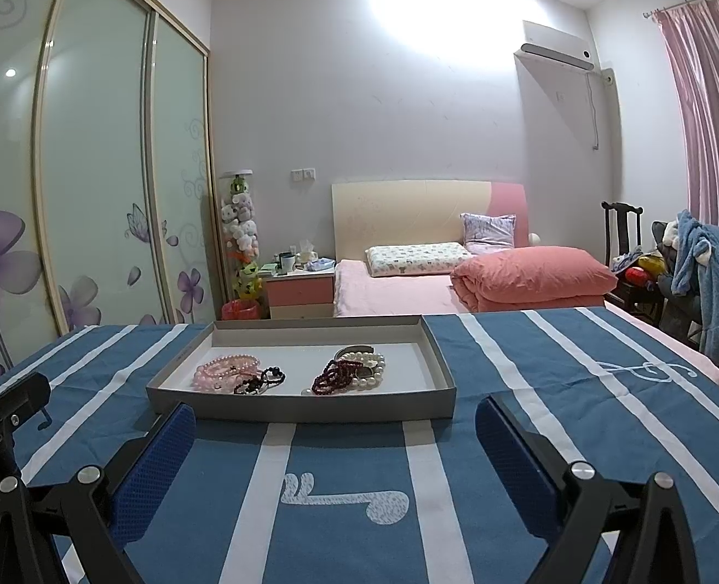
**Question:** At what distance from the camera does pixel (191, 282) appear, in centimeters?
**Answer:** 190.1

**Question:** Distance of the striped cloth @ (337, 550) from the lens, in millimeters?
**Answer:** 172

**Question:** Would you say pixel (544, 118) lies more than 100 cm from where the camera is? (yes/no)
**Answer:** yes

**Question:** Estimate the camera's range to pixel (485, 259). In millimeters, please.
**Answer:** 1428

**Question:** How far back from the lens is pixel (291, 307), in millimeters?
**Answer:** 2169

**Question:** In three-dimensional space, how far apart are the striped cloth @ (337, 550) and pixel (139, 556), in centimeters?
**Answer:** 14.2

